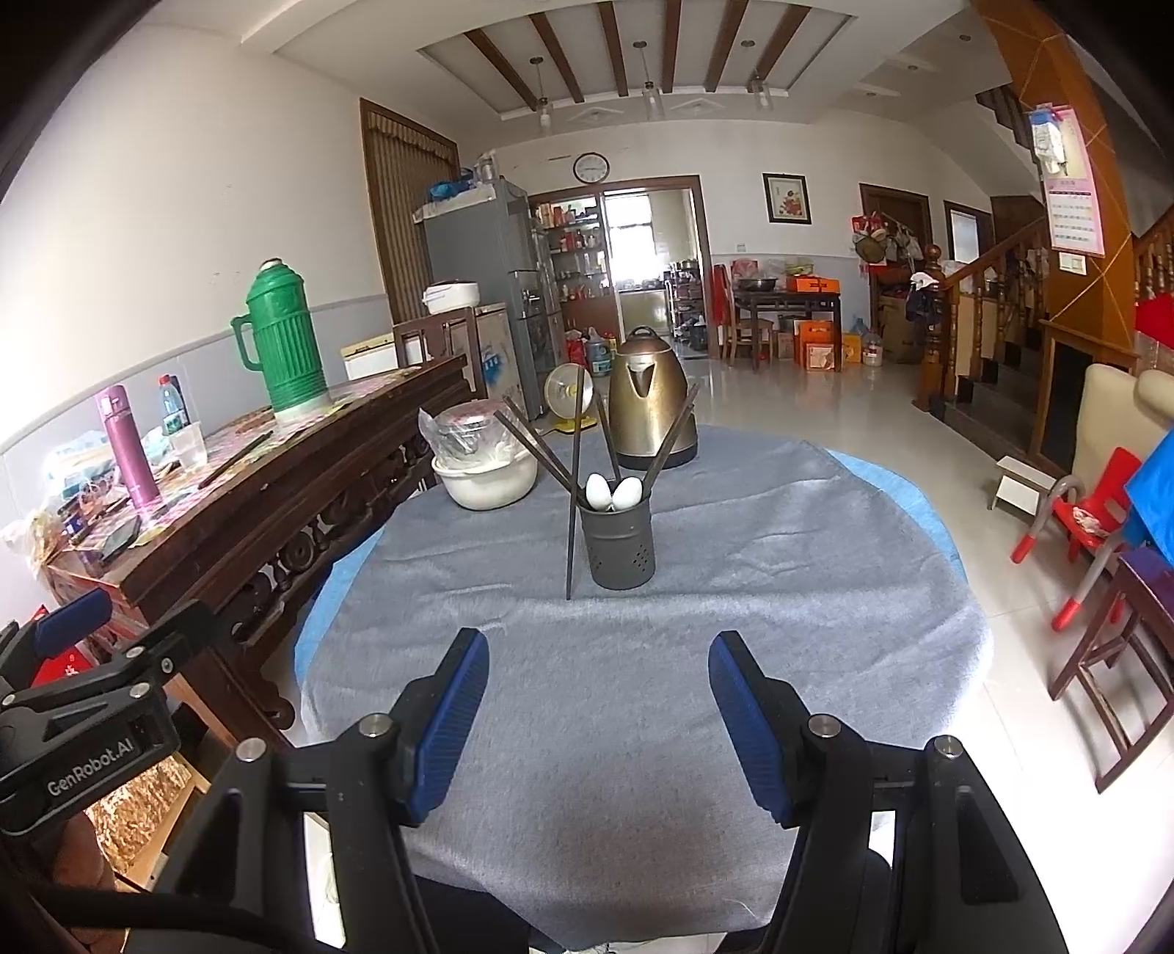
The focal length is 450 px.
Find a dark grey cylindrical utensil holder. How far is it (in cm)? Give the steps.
Location: (621, 555)
Endpoints: (586, 550), (652, 541)
Apparent size = sqrt((652 - 586)^2 + (550 - 541)^2) = 67 px
Physical size ≈ 7.1 cm
Depth = focal length * physical size / apparent size = 450 * 7.1 / 67 = 47.7 cm
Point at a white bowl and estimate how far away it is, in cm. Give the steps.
Location: (495, 488)
Endpoints: (444, 486), (536, 475)
Apparent size = sqrt((536 - 444)^2 + (486 - 475)^2) = 93 px
Physical size ≈ 15.0 cm
Depth = focal length * physical size / apparent size = 450 * 15.0 / 93 = 72.6 cm
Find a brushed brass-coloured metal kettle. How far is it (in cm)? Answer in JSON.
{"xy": [646, 398], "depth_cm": 70.0}
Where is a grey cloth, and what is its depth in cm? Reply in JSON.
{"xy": [601, 806], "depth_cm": 27.5}
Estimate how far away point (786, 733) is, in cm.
7.6
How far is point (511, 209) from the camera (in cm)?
257.8
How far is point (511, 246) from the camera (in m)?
2.604
